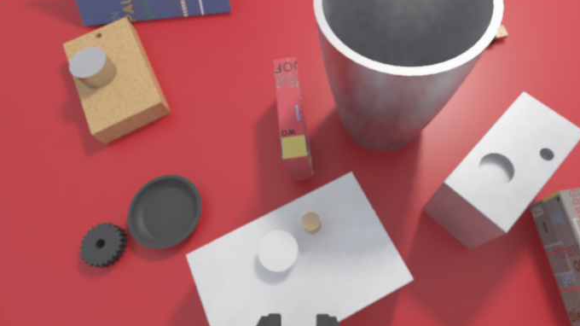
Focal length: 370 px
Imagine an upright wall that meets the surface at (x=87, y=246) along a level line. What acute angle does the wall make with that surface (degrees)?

90

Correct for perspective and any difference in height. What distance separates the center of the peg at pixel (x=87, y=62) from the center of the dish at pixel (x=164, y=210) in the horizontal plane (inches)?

6

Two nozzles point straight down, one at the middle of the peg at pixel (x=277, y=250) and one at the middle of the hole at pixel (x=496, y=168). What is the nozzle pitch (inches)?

6

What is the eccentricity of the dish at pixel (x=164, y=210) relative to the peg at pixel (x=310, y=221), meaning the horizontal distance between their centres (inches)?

5

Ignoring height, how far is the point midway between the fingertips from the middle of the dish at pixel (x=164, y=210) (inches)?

5

